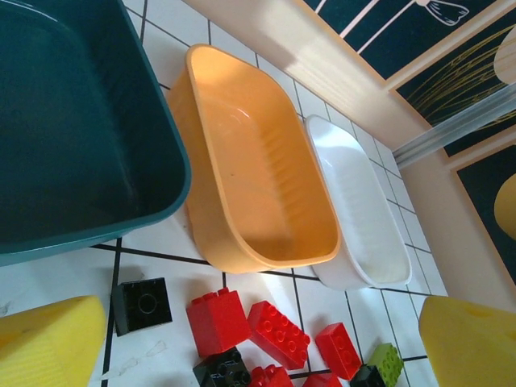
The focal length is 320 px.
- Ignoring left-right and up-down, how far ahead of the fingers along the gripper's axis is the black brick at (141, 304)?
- 0.089 metres more.
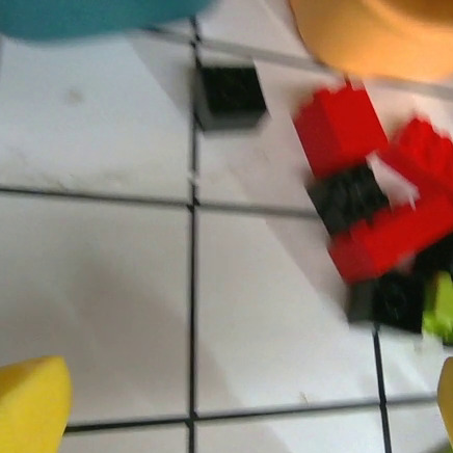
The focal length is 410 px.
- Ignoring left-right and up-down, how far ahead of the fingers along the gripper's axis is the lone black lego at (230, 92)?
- 0.146 metres more.
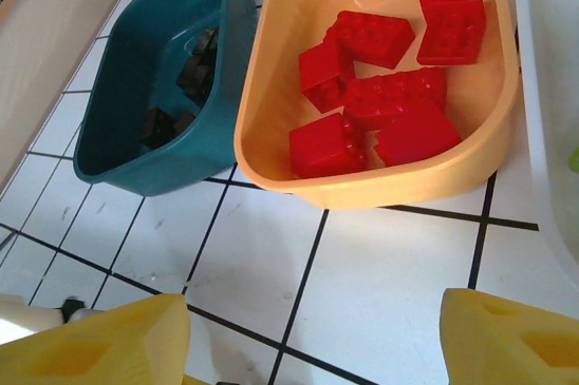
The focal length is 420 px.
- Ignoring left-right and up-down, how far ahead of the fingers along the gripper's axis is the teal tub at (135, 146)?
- 0.310 metres more.
